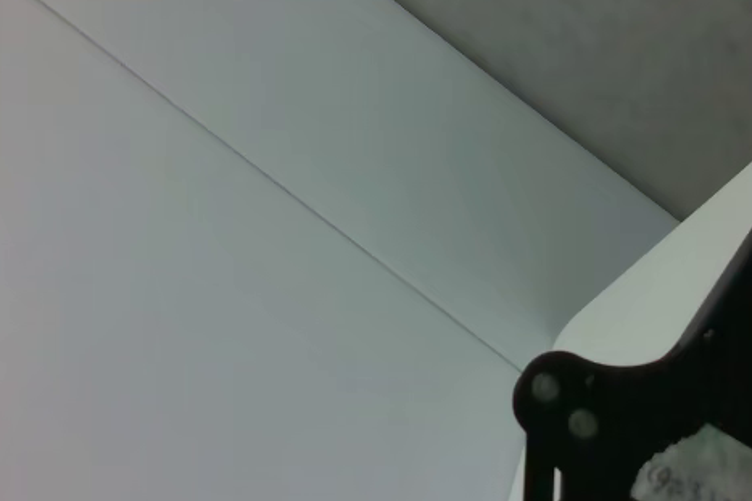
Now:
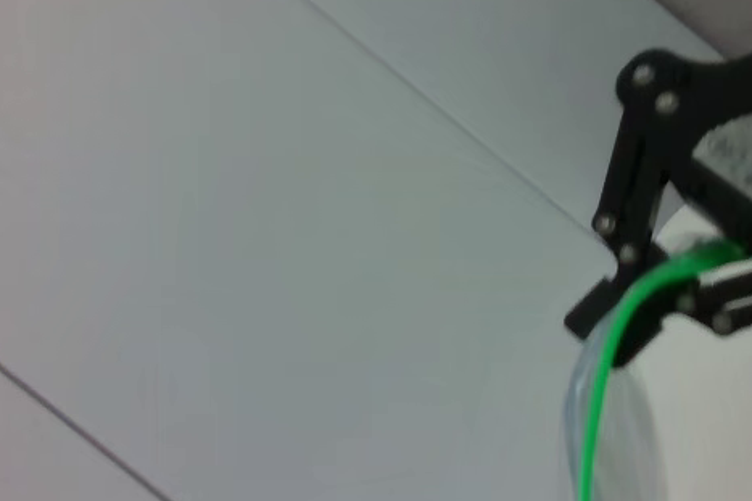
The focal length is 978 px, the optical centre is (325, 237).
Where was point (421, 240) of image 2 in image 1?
[323, 358]
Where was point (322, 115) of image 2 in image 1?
[219, 235]
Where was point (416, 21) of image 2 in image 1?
[310, 138]
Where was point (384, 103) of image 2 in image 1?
[281, 221]
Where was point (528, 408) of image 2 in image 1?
out of view
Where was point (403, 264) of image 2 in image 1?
[306, 384]
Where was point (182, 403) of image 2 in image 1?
out of view
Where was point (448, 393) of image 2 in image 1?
out of view
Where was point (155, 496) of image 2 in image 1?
out of view
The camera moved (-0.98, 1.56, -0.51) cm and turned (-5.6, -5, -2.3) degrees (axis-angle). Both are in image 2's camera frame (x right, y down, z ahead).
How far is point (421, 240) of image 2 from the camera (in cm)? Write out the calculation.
Same point in image 1: (323, 358)
Lens distortion: small
Without the rotation = (323, 358) rotated by (5.6, 5, 2.3) degrees = (405, 264)
Disparity in y = 264 − 240 = 24 px
Pixels from centre = 264 − 237 = 27 px
Depth = (focal length × move down − pixels from centre × move ahead) ÷ disparity = (978 × 1.56 − 27 × (-0.51)) ÷ 24 = (1525.68 − (-13.77)) ÷ 24 = 1539.45 ÷ 24 = 64.1 cm
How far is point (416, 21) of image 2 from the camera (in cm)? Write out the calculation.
Same point in image 1: (310, 138)
Lens distortion: small
Without the rotation = (310, 138) rotated by (5.6, 5, 2.3) degrees = (402, 41)
Disparity in y = 41 − 21 = 20 px
Pixels from centre = 41 − 237 = -196 px
Depth = (focal length × move down − pixels from centre × move ahead) ÷ disparity = (978 × 1.56 − (-196) × (-0.51)) ÷ 20 = (1525.68 − 99.96) ÷ 20 = 1425.72 ÷ 20 = 71.3 cm
